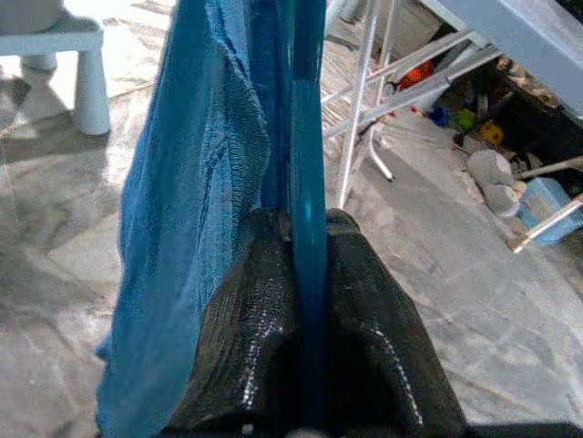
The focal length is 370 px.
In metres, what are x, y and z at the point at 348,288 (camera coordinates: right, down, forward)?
(0.010, 0.012, 0.062)

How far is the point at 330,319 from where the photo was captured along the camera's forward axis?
2.43 inches

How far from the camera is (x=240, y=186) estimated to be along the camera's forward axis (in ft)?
0.318

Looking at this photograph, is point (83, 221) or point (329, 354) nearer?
point (329, 354)

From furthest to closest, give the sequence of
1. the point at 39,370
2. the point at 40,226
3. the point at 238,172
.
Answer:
the point at 40,226 → the point at 39,370 → the point at 238,172

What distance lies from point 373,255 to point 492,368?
4.395 feet

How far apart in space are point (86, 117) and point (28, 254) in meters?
0.364

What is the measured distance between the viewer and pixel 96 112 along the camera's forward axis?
3.034 feet

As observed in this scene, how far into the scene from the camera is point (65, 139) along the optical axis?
3.058 feet

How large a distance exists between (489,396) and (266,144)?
50.40 inches

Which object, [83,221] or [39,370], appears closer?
[39,370]

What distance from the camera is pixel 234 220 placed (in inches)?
3.73

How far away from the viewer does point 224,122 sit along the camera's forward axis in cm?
10.1

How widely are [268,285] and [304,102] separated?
0.039 m

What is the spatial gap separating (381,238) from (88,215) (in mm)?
873

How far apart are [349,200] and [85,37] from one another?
2.874 feet

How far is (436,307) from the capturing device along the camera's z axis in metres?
1.194

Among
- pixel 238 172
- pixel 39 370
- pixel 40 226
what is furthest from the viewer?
pixel 40 226

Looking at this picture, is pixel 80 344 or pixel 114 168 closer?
pixel 80 344

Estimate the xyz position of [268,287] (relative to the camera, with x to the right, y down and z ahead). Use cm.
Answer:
(-0.4, 1.2, 6.2)

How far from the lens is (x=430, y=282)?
4.088 feet

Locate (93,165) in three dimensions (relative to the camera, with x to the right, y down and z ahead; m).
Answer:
(-0.493, -0.126, 0.927)

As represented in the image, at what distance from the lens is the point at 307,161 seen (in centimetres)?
7.4
